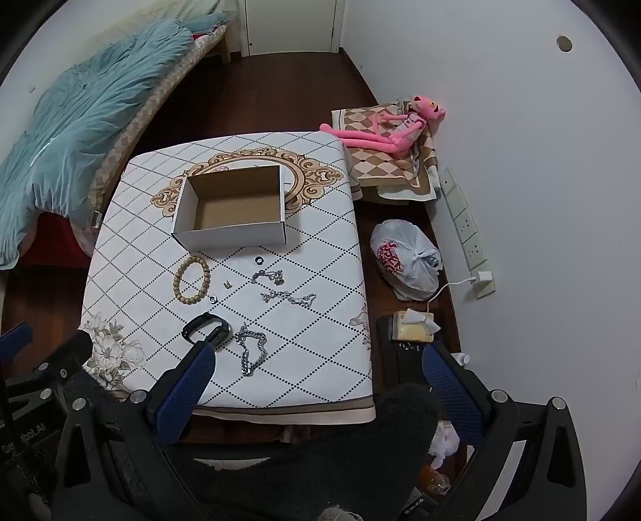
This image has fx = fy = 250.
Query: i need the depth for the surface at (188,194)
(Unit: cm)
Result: Approximately 37.9 centimetres
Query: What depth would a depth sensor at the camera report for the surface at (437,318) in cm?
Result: Approximately 78.6 centimetres
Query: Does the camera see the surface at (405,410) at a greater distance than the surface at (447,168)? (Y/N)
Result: N
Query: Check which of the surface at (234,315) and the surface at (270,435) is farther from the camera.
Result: The surface at (270,435)
